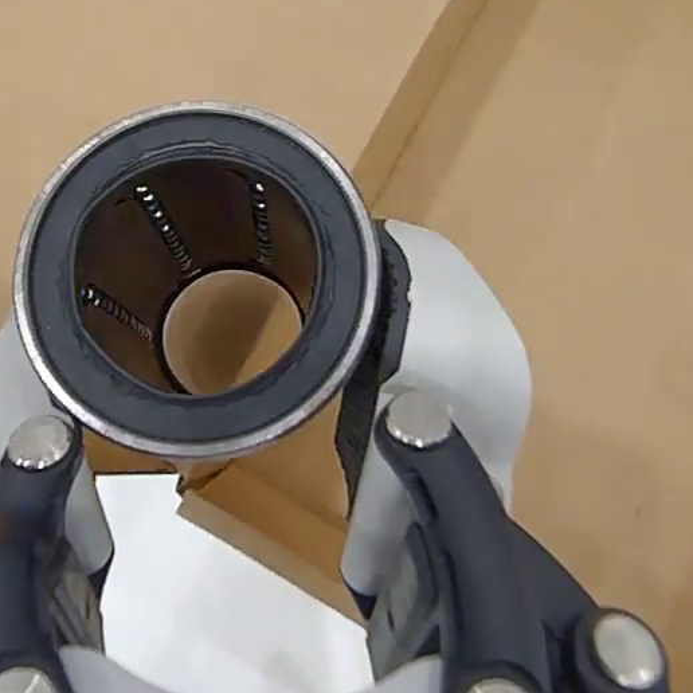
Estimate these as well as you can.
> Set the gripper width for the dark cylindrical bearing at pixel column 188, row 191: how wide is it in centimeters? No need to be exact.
5 cm or so.
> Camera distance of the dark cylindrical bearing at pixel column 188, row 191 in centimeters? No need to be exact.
Approximately 10 cm.
